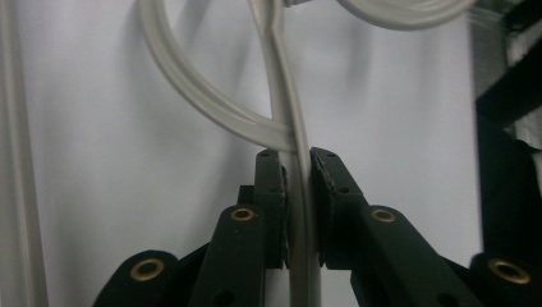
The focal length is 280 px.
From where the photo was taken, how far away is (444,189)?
0.441 ft

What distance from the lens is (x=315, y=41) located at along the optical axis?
0.148m

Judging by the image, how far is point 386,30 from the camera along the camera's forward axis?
16.0cm

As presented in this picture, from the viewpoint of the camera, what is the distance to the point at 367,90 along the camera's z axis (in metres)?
0.144

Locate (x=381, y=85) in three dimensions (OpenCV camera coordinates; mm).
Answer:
(58, -36, 146)

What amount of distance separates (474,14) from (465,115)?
136.5cm

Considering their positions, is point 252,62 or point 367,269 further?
point 252,62

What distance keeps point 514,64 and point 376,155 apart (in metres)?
0.322

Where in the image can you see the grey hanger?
(281,120)

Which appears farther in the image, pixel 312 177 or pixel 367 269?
pixel 312 177

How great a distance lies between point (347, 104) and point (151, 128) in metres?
0.094

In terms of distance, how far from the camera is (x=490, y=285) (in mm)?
53

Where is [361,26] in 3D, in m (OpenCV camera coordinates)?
(0.052, -0.073, 0.158)

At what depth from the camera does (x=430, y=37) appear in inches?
6.43

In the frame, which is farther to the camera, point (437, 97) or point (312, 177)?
point (437, 97)

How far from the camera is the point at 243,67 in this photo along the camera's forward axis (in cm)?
13.6

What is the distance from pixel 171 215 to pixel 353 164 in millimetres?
83

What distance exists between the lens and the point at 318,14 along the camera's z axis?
0.512ft
